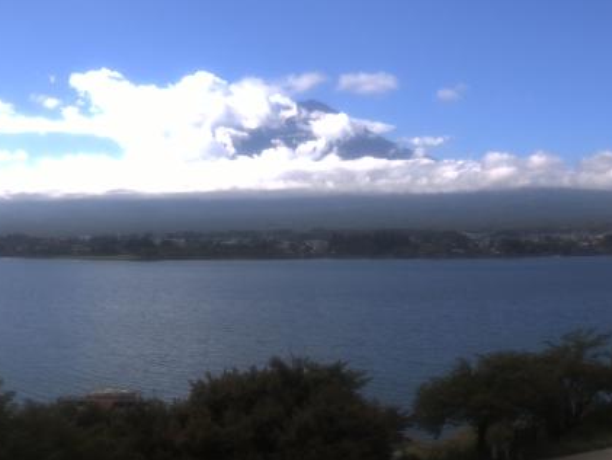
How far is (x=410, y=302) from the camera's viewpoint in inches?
2284

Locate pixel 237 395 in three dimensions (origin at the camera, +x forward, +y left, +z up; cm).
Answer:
(1178, 83, -201)

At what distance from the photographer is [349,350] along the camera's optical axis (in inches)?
1483

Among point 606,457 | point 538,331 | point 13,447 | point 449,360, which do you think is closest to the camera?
point 13,447

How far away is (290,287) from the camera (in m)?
69.6

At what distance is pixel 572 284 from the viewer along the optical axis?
7550 cm

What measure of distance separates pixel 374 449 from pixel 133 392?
49.1ft

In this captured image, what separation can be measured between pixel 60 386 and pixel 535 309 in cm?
3322

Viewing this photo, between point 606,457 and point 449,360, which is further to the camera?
point 449,360

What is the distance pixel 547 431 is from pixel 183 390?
11213 millimetres

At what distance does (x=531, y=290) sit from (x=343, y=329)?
28.4 m

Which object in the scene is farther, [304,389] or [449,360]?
[449,360]

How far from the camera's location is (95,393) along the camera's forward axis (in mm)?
23264

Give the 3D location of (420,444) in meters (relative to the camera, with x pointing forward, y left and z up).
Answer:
(23.04, -2.69, -5.04)

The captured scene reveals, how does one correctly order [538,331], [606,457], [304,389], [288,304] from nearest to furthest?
[304,389] → [606,457] → [538,331] → [288,304]

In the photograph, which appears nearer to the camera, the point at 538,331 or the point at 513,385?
the point at 513,385

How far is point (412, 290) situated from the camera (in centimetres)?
6707

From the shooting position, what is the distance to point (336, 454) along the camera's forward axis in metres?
11.0

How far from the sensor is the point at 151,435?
449 inches

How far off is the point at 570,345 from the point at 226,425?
1747 cm

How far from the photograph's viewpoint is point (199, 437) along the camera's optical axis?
10817mm

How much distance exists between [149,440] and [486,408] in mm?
11812

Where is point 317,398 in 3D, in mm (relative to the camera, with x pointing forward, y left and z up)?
(11698, -137, -2019)
